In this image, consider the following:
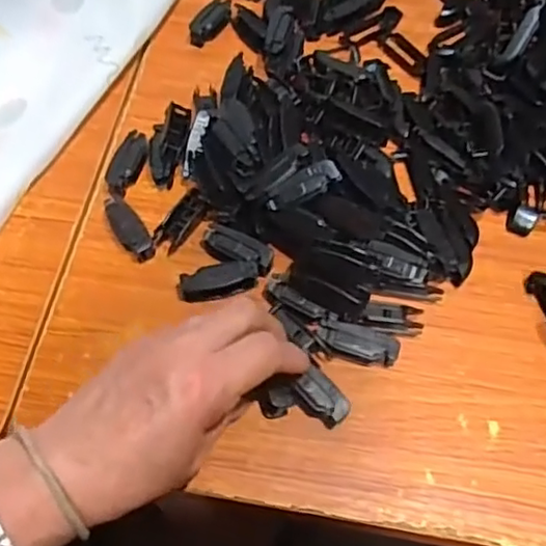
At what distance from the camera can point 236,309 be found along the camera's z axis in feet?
1.09

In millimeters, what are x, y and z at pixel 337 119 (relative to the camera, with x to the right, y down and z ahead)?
(46, -109, 459)

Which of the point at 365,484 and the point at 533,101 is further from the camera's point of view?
the point at 533,101

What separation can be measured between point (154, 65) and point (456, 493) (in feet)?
1.25

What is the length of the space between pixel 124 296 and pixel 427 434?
20.7 cm

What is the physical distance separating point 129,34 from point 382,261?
0.26 meters

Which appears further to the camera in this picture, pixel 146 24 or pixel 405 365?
pixel 146 24

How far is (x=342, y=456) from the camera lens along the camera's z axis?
1.198ft

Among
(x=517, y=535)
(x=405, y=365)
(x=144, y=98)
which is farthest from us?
(x=144, y=98)

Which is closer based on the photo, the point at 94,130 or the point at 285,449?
the point at 285,449

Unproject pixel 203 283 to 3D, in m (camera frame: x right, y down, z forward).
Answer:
(-0.044, 0.007, 0.405)

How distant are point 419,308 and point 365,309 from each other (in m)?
0.04

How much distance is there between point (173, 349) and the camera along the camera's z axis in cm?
30.8

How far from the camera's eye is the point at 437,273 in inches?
16.28

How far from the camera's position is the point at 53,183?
0.46 m

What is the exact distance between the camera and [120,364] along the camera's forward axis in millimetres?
311

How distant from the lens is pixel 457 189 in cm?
45.3

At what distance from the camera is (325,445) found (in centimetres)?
36.7

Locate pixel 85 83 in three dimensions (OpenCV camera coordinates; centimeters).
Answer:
(-13.9, -14.0, 47.2)

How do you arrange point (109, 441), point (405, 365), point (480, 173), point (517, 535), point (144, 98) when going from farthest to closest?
point (144, 98)
point (480, 173)
point (405, 365)
point (517, 535)
point (109, 441)

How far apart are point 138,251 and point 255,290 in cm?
8.0

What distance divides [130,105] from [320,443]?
292 millimetres

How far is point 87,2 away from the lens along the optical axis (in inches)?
20.04
